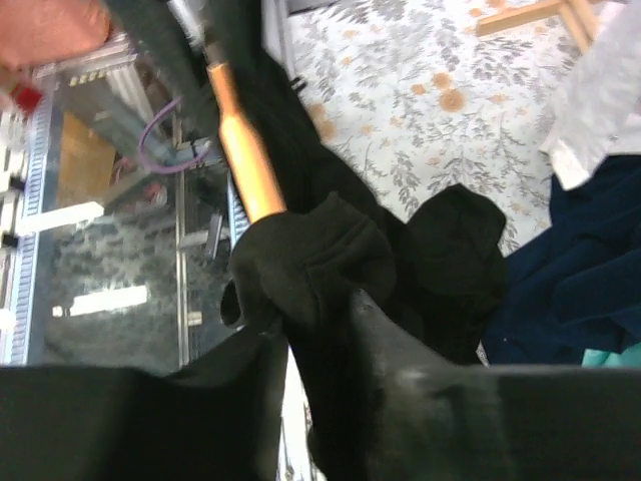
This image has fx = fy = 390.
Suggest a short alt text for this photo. Dark cloth beside a floral surface
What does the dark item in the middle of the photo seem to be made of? It seems to be made of soft fabric.
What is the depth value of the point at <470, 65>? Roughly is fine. ~618 mm
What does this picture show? A close, partly blurred view shows bunched dark cloth with an orange bar behind it, a floral-patterned surface with navy and white items on the right, and a glossy, reflective surface on the left.
